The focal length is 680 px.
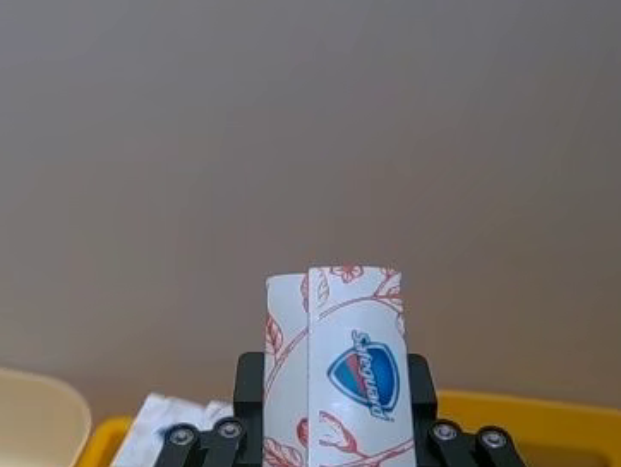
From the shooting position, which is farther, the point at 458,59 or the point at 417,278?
the point at 417,278

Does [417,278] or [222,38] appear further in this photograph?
[417,278]

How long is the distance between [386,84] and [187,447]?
0.776ft

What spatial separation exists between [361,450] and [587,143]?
25.5 centimetres

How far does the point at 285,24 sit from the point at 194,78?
0.054m

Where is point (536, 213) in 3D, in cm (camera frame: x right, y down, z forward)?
(11.9, -1.0, 36.0)

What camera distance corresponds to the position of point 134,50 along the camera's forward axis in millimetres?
341

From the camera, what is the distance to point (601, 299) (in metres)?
0.378

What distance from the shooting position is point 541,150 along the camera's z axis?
1.132 feet

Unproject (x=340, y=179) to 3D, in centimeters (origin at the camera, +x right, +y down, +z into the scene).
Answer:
(1.6, -2.9, 36.2)

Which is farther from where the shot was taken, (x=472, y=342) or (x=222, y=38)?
(x=472, y=342)

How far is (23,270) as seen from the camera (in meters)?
0.404

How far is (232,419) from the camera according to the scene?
152 mm

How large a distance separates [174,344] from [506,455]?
0.301 meters

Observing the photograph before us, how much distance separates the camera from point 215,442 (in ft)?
0.481

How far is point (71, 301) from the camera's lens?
1.347ft

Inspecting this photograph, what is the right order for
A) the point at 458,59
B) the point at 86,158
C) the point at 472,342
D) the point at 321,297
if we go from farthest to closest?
the point at 472,342, the point at 86,158, the point at 458,59, the point at 321,297

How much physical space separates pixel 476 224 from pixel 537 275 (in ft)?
0.155

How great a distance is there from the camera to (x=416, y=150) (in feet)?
1.151

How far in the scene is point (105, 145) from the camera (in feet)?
1.194

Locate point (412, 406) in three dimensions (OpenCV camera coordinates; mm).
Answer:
(23, 40, 155)

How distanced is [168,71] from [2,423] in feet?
0.879

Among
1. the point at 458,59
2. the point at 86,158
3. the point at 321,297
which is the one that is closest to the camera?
the point at 321,297
